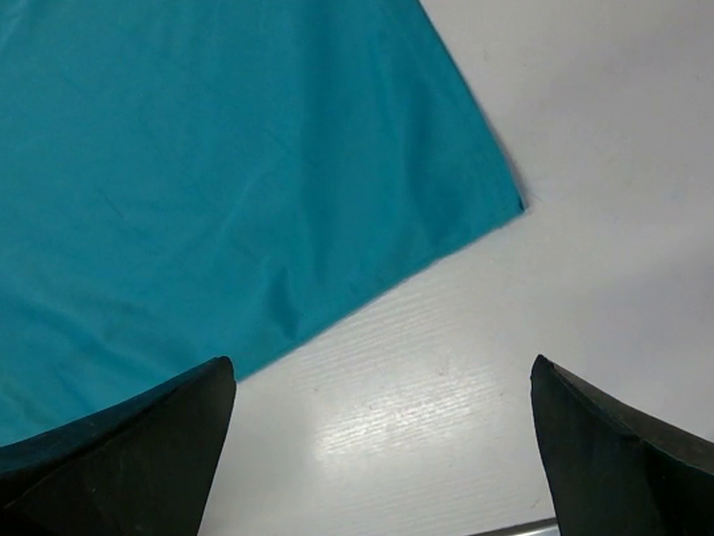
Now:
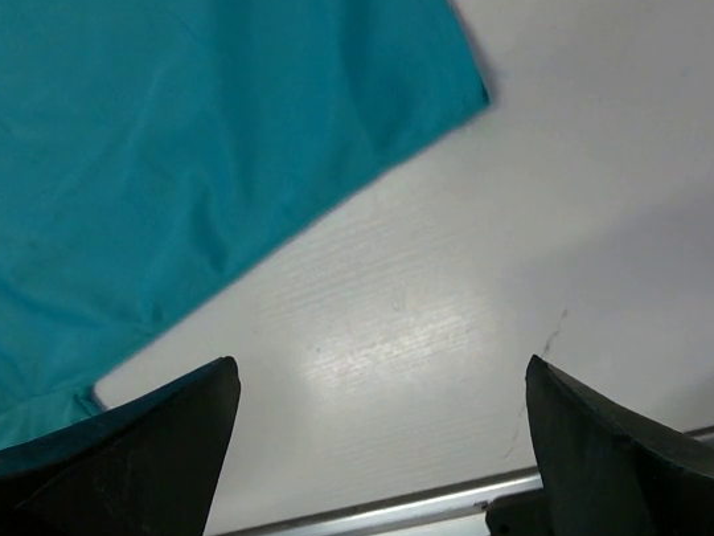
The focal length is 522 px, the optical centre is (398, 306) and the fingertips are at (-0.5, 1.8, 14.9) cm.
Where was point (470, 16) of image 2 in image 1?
[510, 146]
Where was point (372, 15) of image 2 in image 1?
[432, 140]
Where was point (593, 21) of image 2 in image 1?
[606, 156]
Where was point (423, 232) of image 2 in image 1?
[466, 310]
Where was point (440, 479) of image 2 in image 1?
[474, 528]
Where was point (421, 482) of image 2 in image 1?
[455, 530]
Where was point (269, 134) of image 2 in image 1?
[342, 226]
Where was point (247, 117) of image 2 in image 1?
[325, 212]
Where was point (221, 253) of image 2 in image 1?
[293, 321]
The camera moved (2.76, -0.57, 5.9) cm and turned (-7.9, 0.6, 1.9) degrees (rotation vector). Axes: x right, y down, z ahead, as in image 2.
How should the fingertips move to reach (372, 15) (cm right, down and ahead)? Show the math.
Match in image 1: (432, 140)
Lens distortion: small
Without the rotation = (432, 140) rotated by (7.9, -0.6, -1.9) degrees = (421, 56)
Disparity in x = 421 - 372 = 49 px
Pixels from centre = 421 - 398 = 23 px
Depth = (focal length * move right - pixels from centre * move ahead) / disparity = (522 * 2.76 - 23 * 5.9) / 49 = (1440.72 - 135.7) / 49 = 1305.02 / 49 = 26.6 cm
Right of the camera ~ -1.3 cm
Down from the camera ~ -15.1 cm
Offset = (right, down, depth) - fingertips = (-1.3, -15.1, 26.6) - (-0.5, 1.8, 14.9) = (-0.8, -16.9, 11.7) cm
If I closed now, would that point be between the fingertips? no
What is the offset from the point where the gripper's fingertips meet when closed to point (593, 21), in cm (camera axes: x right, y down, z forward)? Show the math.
Match in image 1: (606, 156)
Lens distortion: small
Without the rotation = (606, 156) rotated by (7.9, -0.6, -1.9) degrees = (604, 68)
Disparity in y = 68 - 21 = 47 px
Pixels from centre = 68 - 306 = -238 px
Depth = (focal length * move down - pixels from centre * move ahead) / disparity = (522 * (-0.57) - (-238) * 5.9) / 47 = (-297.54 - (-1404.2)) / 47 = 1106.66 / 47 = 23.5 cm
Right of the camera ~ 8.9 cm
Down from the camera ~ -13.1 cm
Offset = (right, down, depth) - fingertips = (8.9, -13.1, 23.5) - (-0.5, 1.8, 14.9) = (9.4, -14.9, 8.6) cm
If I closed now, would that point be between the fingertips? no
